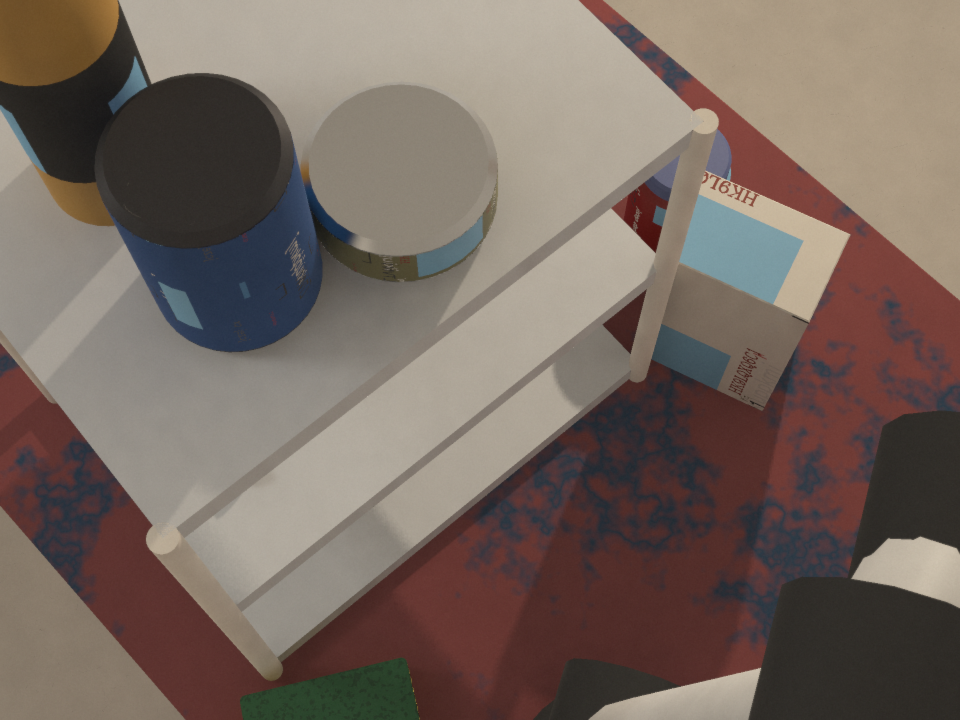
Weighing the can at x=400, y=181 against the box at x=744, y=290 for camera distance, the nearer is the can.
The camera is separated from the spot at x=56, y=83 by 53.8 centimeters.
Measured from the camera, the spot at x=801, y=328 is 82.2 centimeters away.
